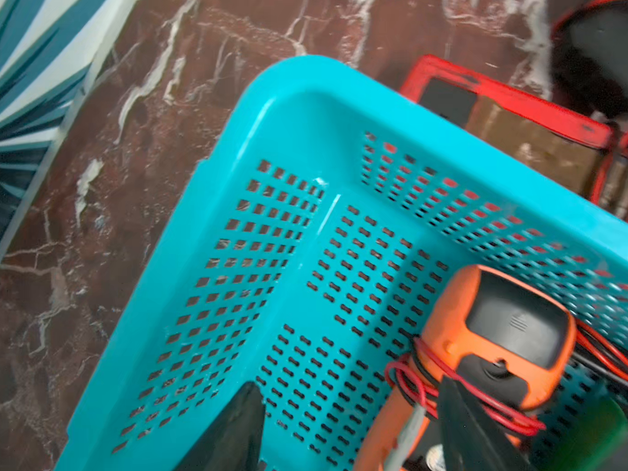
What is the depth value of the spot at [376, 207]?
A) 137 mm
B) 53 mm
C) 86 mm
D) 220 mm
D
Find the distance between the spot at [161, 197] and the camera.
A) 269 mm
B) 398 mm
A
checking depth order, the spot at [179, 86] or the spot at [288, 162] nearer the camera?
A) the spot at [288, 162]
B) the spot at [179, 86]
A
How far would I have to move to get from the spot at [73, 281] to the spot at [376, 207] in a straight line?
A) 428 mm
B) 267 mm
B
